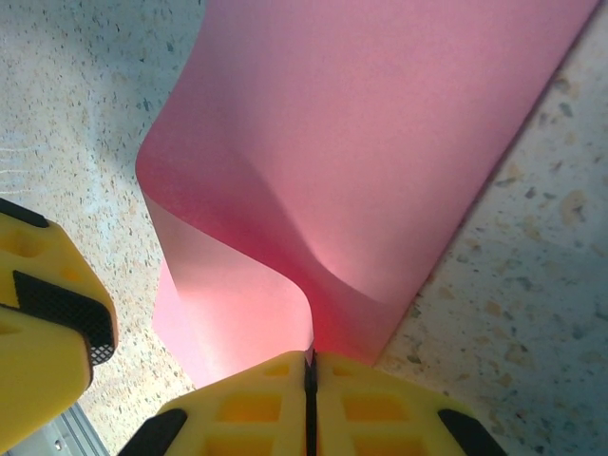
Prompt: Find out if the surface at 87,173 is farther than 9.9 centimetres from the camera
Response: Yes

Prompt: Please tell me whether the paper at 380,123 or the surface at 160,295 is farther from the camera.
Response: The surface at 160,295

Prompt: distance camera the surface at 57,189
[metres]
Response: 0.23 metres

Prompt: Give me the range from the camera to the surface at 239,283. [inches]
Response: 5 inches

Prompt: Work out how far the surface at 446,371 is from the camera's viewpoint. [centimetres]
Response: 8 centimetres

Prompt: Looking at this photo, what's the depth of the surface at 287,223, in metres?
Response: 0.10 metres

